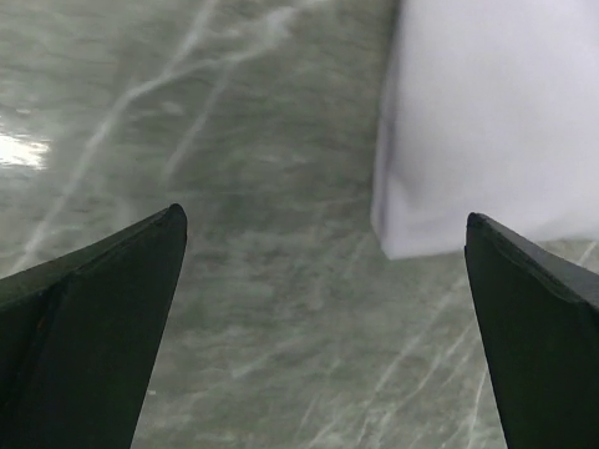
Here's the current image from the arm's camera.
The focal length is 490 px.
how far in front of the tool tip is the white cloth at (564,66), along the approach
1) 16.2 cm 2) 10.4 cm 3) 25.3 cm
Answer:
2
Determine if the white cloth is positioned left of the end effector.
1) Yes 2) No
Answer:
2
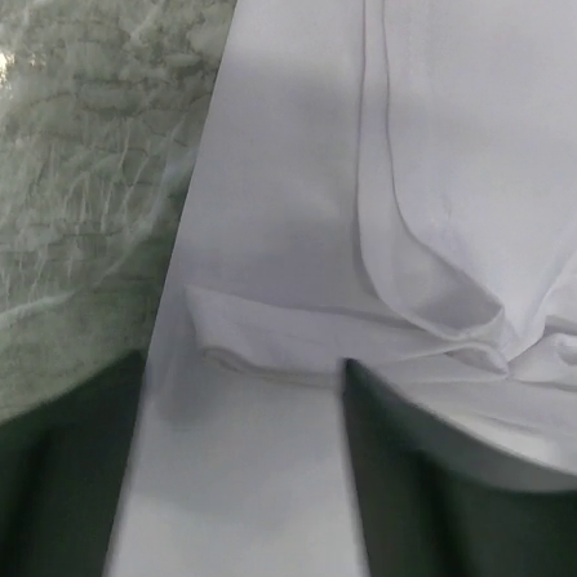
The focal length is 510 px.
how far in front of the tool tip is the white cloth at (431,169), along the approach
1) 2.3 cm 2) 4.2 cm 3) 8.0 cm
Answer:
3
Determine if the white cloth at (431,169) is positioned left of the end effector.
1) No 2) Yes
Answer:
1
